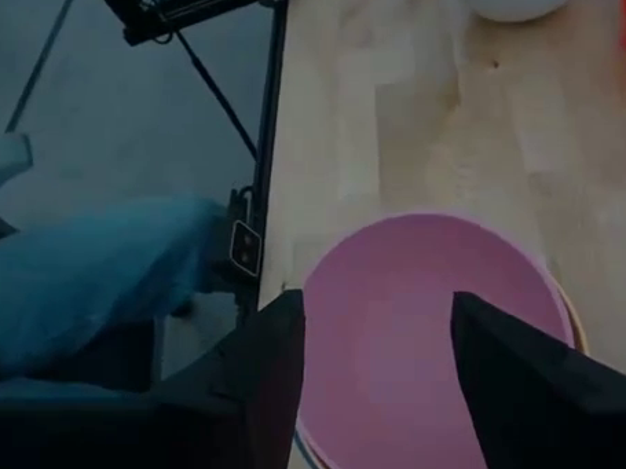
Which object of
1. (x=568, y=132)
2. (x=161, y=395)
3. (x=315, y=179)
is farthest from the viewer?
(x=315, y=179)

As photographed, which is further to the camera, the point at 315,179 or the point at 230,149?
the point at 230,149

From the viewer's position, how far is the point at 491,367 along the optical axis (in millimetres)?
77

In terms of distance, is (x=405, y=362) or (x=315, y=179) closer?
(x=405, y=362)

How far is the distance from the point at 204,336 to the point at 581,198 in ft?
3.57

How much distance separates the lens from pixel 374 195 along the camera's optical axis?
42.1 cm

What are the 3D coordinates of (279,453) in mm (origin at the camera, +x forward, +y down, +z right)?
(84, 41, -6)

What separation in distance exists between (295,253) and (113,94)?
77.10 inches

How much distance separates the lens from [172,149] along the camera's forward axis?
5.627 ft

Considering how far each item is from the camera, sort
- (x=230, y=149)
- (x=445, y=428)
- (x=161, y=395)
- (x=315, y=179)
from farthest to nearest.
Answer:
(x=230, y=149)
(x=315, y=179)
(x=445, y=428)
(x=161, y=395)

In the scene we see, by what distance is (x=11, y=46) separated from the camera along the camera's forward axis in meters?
2.67

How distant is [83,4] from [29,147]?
2388 mm

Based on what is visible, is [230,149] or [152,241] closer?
[152,241]

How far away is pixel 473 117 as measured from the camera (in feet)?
1.37

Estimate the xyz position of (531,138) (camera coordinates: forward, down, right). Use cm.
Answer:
(38.6, -8.5, 19.3)

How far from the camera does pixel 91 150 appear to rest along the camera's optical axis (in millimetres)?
1908

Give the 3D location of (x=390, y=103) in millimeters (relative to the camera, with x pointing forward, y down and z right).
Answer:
(465, -137, 81)

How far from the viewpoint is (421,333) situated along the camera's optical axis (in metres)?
0.33

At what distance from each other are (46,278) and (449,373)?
59.2 centimetres

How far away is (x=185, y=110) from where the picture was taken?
70.57 inches

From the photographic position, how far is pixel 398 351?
32.7cm

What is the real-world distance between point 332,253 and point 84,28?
2738mm

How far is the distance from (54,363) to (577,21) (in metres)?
0.81
